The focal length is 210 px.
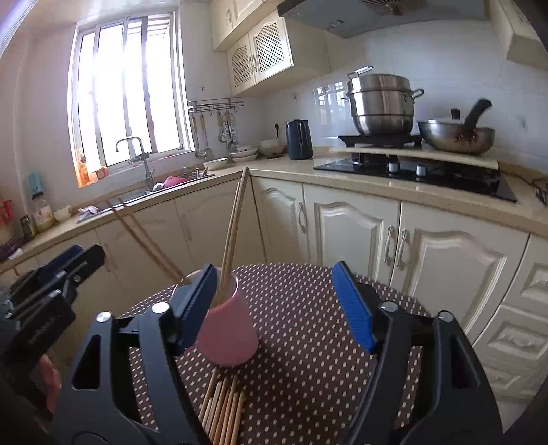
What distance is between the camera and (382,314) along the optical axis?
0.226 feet

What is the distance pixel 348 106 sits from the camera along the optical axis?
1.132 m

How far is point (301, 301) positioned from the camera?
1.053ft

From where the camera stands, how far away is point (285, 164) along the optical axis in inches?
42.88

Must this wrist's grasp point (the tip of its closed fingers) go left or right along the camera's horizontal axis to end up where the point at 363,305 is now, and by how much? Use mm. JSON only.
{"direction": "right", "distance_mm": 35}

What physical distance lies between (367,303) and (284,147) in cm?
165.2

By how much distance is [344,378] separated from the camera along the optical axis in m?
0.178

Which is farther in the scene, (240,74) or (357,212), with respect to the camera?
(240,74)

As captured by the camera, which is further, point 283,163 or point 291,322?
point 283,163

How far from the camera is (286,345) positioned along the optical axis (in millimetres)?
242

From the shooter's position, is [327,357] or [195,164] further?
[195,164]

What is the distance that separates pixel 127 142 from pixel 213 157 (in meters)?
0.702

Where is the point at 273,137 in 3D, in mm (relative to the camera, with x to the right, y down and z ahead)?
(-18, -636, 1775)

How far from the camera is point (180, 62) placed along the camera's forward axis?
1224 millimetres

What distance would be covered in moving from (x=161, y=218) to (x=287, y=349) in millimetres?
883

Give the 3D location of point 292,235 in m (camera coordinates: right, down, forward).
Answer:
(0.083, 0.122, 1.014)

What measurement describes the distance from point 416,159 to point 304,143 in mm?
673

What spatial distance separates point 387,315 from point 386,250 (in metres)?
0.614

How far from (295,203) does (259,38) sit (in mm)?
1126

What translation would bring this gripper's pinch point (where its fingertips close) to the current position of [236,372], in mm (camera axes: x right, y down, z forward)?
(-50, 170, 77)

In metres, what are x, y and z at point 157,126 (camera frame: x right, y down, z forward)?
(-0.901, -0.641, 1.338)

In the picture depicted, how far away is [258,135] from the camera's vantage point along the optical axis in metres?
1.732

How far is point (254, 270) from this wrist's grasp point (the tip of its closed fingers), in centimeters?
30.4

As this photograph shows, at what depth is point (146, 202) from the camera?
847 millimetres

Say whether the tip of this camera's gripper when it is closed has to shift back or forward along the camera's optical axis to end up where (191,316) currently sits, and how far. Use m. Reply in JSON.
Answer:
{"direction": "back", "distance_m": 0.049}

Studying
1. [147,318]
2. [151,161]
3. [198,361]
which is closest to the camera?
[147,318]

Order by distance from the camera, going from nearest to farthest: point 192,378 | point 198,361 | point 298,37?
point 192,378 < point 198,361 < point 298,37
